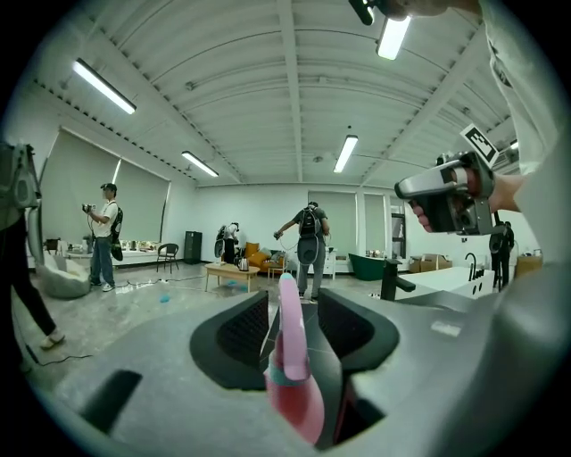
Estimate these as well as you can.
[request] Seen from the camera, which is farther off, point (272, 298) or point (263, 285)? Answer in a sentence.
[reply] Of point (272, 298) and point (263, 285), the one sitting further away is point (263, 285).
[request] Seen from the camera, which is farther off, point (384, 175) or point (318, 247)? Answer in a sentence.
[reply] Of point (384, 175) and point (318, 247), the one sitting further away is point (384, 175).
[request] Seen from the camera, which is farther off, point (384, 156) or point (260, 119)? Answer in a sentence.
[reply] Of point (384, 156) and point (260, 119), the one sitting further away is point (384, 156).
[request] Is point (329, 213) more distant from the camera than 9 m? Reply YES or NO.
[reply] NO.
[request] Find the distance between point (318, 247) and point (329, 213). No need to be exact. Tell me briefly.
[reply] Straight-line distance, point (318, 247) to point (329, 213): 2.4 m.
